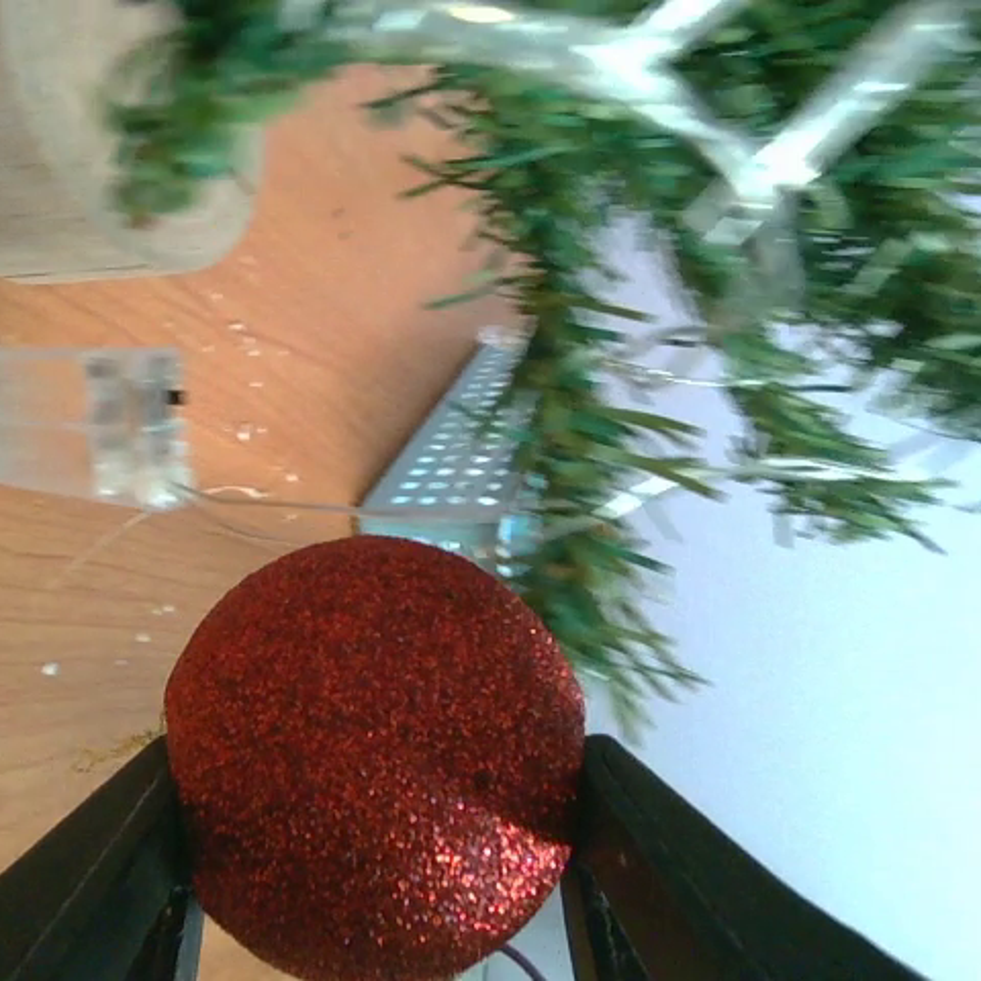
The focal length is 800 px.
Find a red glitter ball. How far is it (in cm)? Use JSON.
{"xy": [377, 714], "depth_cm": 7.9}
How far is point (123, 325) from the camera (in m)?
0.253
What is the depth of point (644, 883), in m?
0.070
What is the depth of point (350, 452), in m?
0.416
